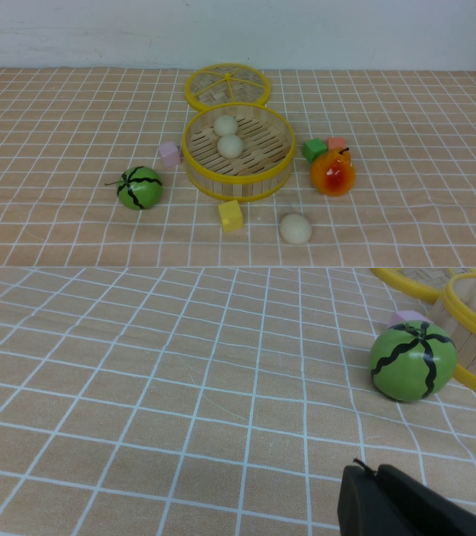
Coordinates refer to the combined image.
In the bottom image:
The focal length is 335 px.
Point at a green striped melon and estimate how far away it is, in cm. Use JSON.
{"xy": [412, 361], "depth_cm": 30.3}
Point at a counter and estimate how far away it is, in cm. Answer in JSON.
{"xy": [185, 398], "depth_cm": 30.3}
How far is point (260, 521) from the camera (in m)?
0.229
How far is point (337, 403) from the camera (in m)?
0.329
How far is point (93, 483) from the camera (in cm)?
23.2
